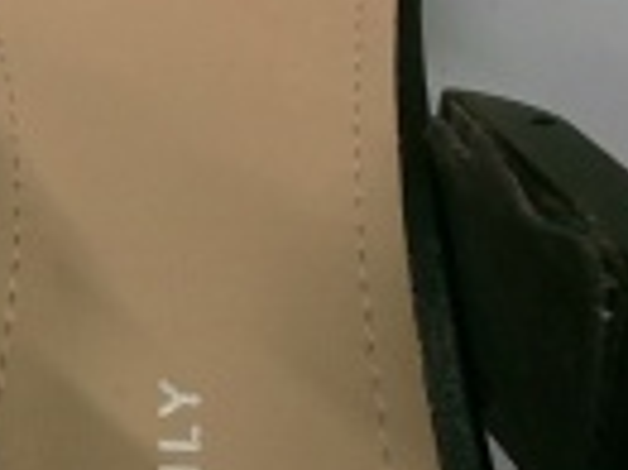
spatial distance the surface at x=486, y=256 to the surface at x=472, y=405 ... 12 mm
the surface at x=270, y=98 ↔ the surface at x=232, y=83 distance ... 4 mm
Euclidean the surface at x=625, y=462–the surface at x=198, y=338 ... 31 mm
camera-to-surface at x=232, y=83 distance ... 96 mm
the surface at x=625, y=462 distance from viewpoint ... 78 mm
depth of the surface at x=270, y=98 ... 96 mm
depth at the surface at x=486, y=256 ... 89 mm
